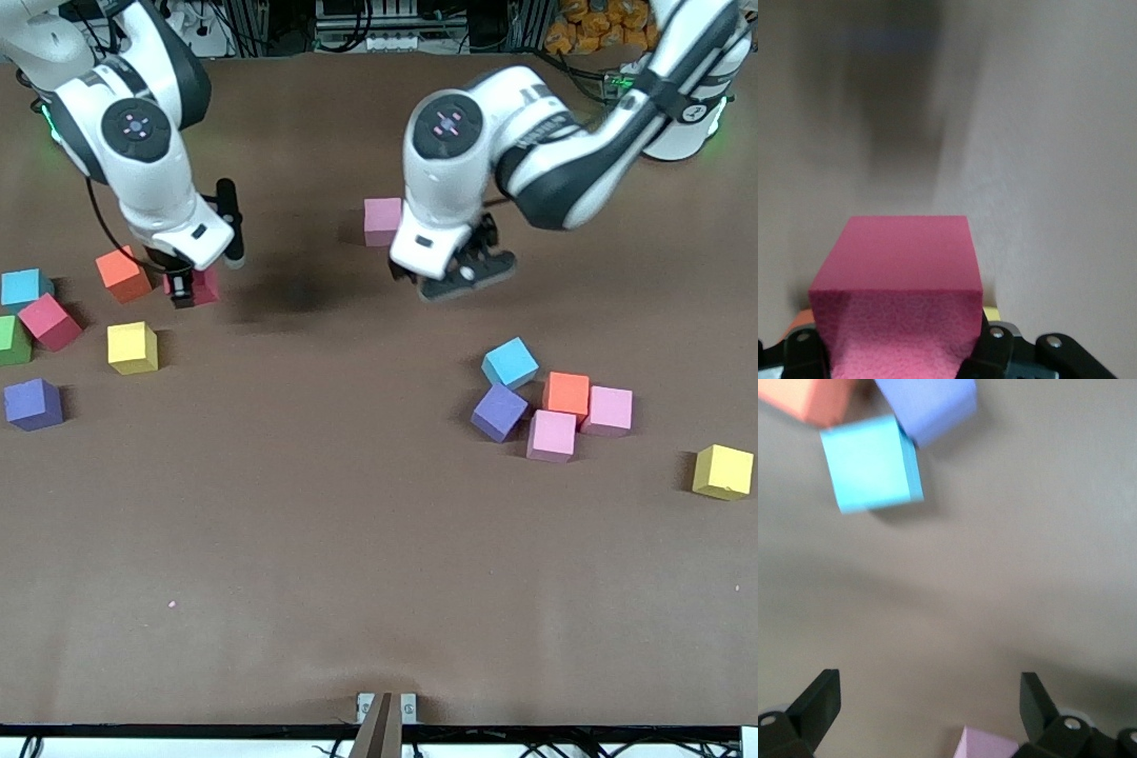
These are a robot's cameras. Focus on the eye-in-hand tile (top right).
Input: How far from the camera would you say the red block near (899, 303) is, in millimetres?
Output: around 103 millimetres
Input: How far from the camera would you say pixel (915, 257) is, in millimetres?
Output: around 119 millimetres
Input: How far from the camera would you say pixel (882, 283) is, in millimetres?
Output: around 104 millimetres
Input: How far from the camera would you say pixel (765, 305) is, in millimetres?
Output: around 305 millimetres
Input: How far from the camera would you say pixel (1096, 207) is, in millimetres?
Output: around 282 millimetres
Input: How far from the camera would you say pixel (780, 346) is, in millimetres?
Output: around 112 millimetres
